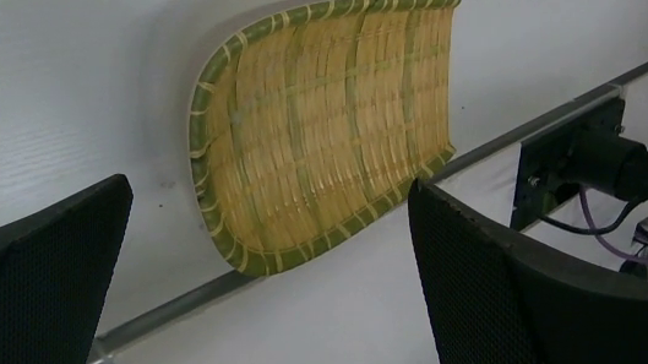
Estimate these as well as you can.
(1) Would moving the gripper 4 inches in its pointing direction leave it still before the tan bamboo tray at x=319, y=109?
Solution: Yes.
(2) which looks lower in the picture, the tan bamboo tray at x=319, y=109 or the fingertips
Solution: The fingertips.
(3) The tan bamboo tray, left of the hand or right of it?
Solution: Right.
